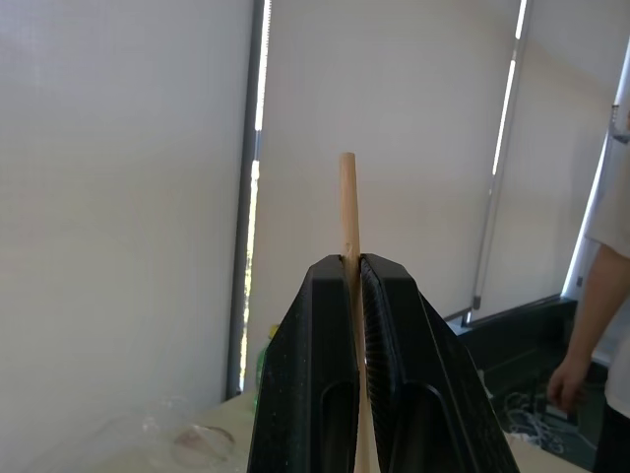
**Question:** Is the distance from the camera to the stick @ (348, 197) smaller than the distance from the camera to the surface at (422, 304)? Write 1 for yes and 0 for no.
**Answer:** 0

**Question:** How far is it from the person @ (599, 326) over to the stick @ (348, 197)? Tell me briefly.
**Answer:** Looks like 100.8 centimetres.

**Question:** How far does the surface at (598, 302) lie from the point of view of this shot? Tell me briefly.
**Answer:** Around 85.7 centimetres.

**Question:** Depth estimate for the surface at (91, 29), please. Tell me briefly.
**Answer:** Roughly 59.5 centimetres from the viewpoint.

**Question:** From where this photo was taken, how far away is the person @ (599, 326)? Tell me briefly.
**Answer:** I'd estimate 86.1 centimetres.

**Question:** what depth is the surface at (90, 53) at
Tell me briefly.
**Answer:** The depth is 60.0 centimetres.

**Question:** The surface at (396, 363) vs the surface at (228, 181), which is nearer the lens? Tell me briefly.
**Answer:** That would be the surface at (396, 363).

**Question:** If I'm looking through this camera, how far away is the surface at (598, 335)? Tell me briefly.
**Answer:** Depth: 86.5 centimetres.

